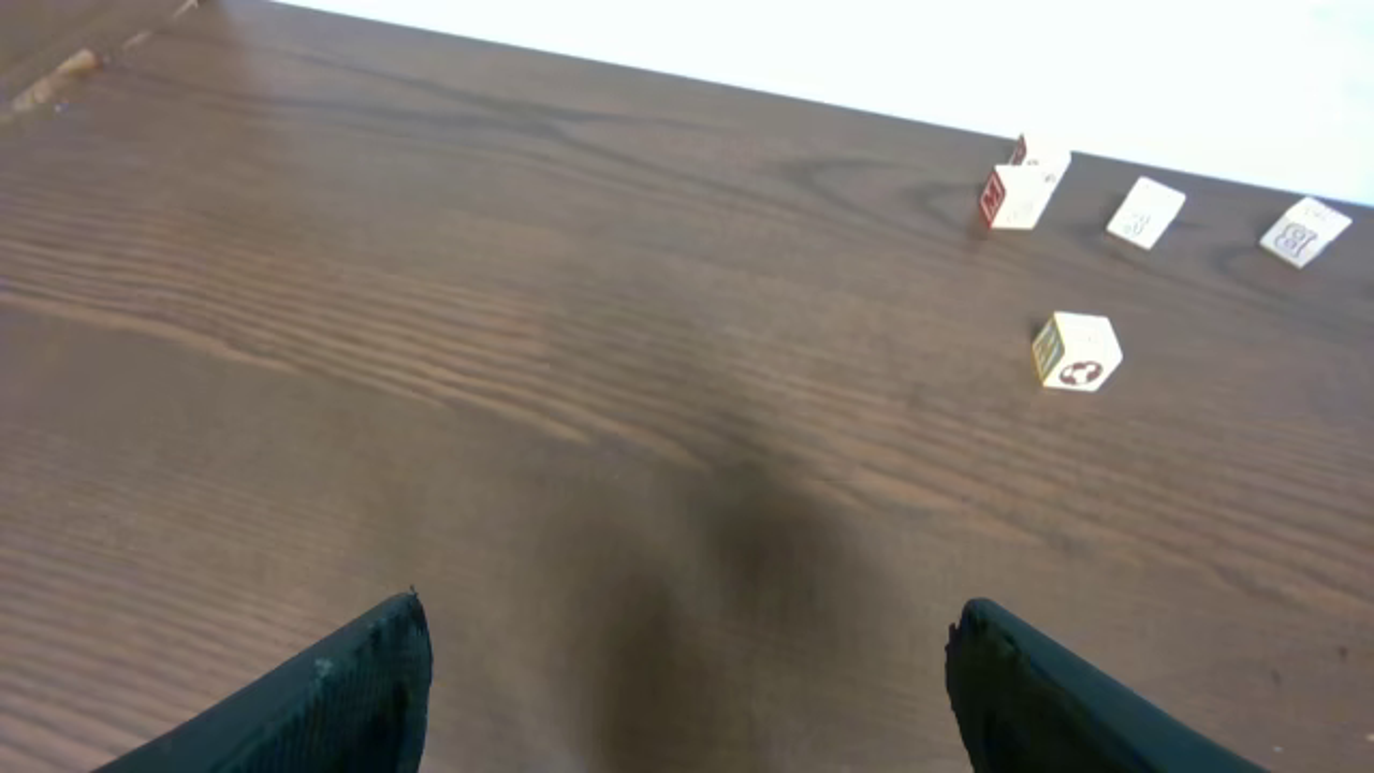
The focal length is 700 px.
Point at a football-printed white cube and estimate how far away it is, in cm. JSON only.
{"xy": [1310, 226], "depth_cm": 44.2}
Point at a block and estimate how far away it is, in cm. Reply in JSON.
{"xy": [1076, 346], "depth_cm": 36.4}
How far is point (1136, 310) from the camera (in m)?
0.43
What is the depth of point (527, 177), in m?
0.47
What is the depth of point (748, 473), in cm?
34.2
